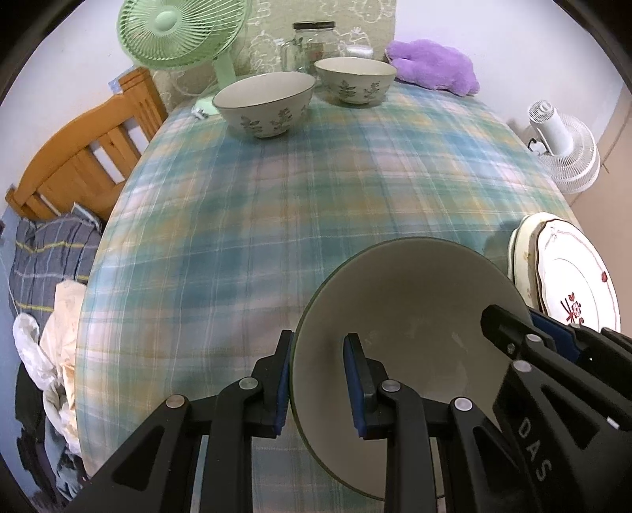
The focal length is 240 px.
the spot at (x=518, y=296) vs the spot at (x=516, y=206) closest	The spot at (x=518, y=296).
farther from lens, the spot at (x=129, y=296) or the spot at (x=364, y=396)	The spot at (x=129, y=296).
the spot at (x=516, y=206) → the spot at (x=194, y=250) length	36.8 centimetres.
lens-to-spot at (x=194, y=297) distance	18.3 centimetres.
